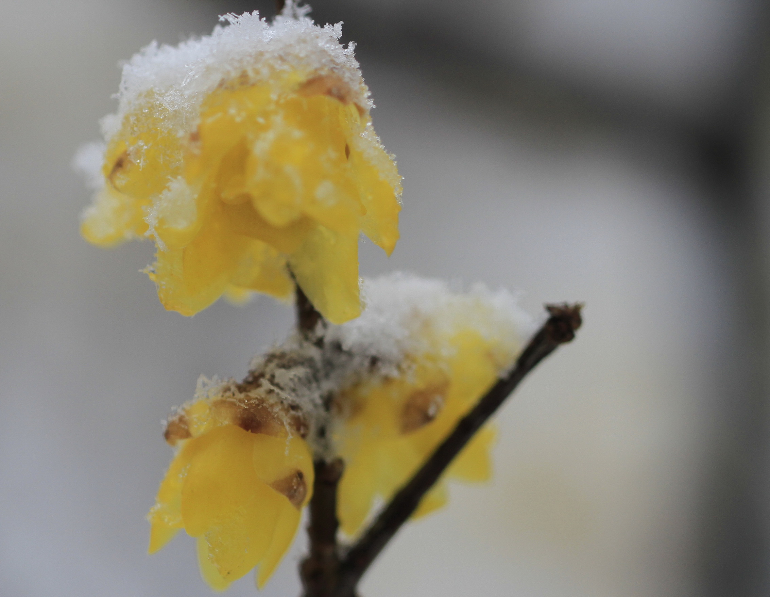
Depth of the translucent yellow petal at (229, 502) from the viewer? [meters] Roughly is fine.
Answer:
~0.05m
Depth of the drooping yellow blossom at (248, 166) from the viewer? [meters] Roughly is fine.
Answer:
~0.04m
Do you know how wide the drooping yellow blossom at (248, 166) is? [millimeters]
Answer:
~21mm
